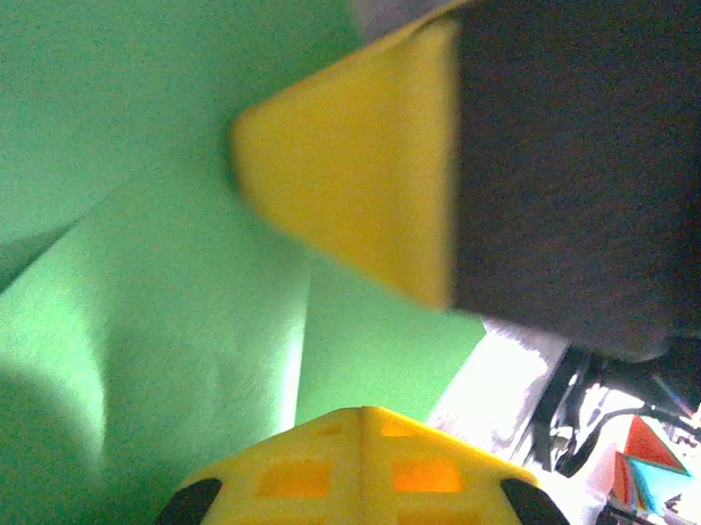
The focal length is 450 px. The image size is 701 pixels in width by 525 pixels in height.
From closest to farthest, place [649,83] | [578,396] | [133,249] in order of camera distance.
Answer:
[649,83] < [133,249] < [578,396]

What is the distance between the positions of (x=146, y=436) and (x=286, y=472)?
0.026 meters

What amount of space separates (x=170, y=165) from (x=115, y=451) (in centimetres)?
4.8

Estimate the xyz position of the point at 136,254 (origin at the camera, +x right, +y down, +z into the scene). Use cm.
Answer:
(-3.3, -0.1, 6.8)

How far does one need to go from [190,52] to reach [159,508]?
0.260ft

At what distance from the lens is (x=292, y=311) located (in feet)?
0.313

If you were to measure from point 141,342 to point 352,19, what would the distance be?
0.073 metres

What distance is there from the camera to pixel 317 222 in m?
0.067

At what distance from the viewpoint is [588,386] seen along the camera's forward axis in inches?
11.73

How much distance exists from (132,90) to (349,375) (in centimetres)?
8.1

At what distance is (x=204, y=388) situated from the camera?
8.3 centimetres

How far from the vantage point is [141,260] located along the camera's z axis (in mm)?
69

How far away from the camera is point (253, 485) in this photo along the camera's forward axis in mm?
63

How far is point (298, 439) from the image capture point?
76 mm

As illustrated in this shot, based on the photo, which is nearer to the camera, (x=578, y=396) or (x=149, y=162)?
(x=149, y=162)

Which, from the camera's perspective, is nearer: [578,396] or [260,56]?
[260,56]

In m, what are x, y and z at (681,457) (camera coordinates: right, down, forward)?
(0.444, 0.262, 0.591)

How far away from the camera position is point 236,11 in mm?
71

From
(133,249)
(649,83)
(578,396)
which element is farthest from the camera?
(578,396)

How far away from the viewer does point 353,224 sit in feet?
0.204

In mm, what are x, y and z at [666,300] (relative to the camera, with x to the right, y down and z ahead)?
(42, 5, 58)

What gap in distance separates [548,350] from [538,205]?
0.742 ft

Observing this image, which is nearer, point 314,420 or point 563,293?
point 563,293
